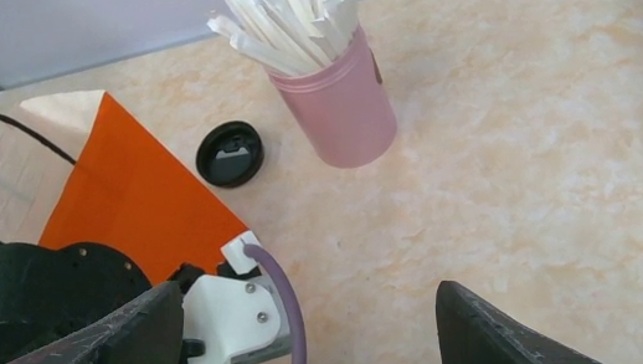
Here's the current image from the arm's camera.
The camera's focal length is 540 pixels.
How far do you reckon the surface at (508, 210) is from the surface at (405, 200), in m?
0.111 m
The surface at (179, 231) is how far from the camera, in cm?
50.3 cm
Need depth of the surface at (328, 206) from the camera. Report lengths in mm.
631 mm
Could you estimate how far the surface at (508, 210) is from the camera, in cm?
54.8 cm
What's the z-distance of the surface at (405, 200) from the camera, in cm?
59.9 cm
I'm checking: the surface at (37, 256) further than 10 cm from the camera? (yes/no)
yes
